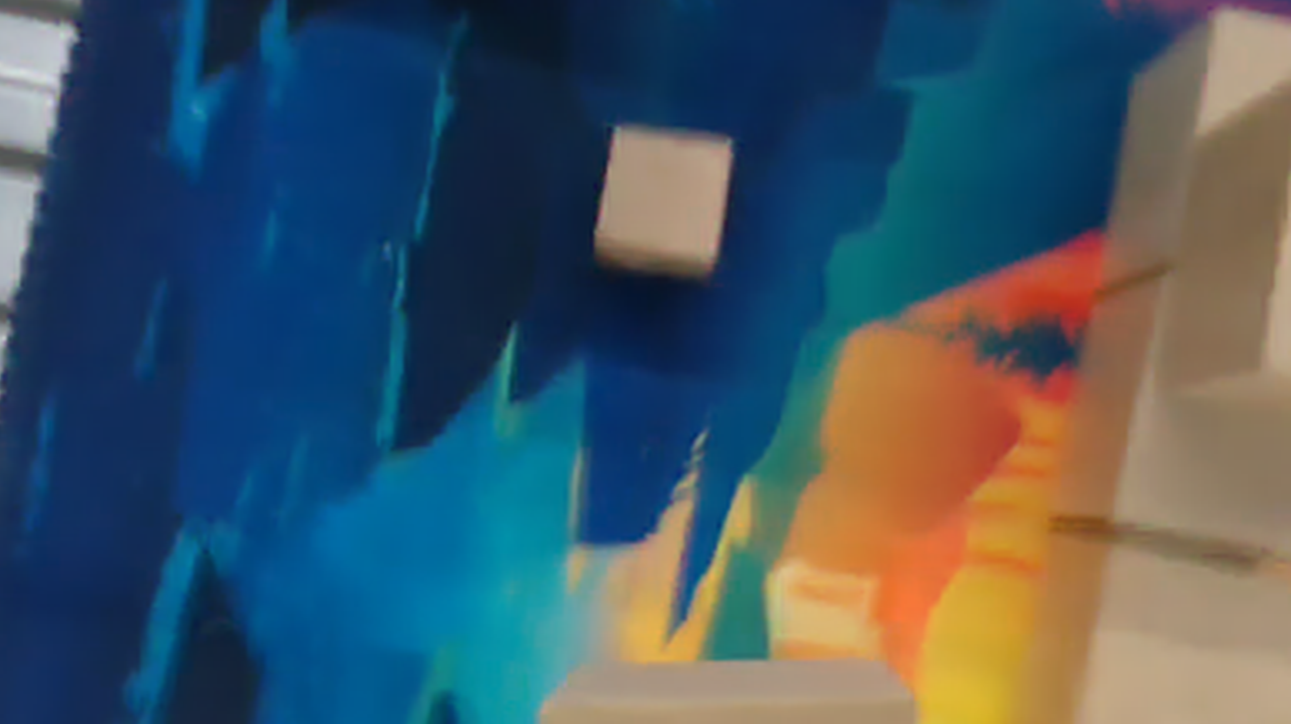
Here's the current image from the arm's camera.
the block @ <672, 168> width (real) (inches) ... 1.1
the block @ <672, 168> depth value (inches) ... 14.4
